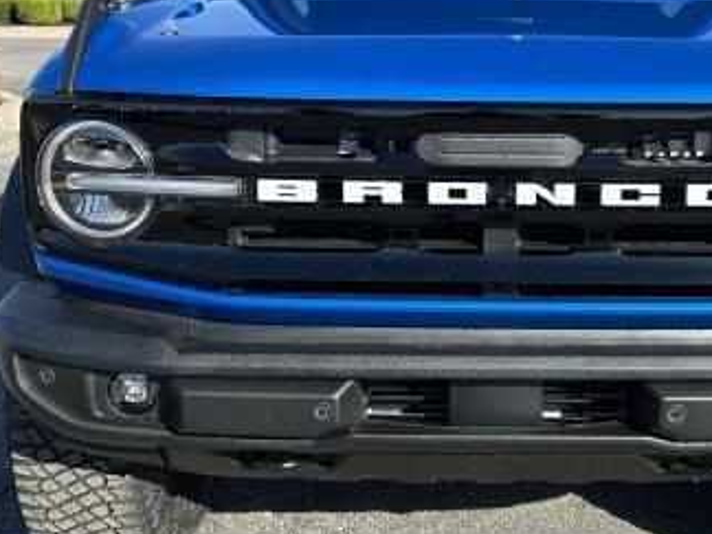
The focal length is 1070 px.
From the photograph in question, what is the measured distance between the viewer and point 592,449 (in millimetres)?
2023

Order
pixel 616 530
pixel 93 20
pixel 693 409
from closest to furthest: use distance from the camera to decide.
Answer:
pixel 693 409, pixel 93 20, pixel 616 530

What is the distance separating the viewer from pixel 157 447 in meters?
2.16

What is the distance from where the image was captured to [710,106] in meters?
1.92

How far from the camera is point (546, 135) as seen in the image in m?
1.96

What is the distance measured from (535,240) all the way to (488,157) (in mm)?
201

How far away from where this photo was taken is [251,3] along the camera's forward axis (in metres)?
2.59

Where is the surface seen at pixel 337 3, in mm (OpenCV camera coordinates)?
(-44, -617, 2491)

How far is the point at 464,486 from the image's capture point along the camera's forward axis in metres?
3.16

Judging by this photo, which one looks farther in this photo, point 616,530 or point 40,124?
point 616,530

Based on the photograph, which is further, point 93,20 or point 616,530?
point 616,530

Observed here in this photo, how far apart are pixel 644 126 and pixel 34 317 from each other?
1235mm

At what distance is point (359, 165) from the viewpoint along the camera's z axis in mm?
2019

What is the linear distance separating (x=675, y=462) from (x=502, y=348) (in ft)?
1.43

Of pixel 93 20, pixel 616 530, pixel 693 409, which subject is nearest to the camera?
pixel 693 409

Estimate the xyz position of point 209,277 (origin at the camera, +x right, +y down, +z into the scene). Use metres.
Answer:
(-0.28, 0.02, 2.10)

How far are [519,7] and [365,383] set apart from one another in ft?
3.04

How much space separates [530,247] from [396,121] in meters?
0.35

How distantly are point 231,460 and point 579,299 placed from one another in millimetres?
766

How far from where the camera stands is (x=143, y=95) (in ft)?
6.91

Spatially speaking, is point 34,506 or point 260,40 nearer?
point 260,40

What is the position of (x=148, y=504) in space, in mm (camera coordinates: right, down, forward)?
(-485, 558, 2677)

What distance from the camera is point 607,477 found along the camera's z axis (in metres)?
2.15
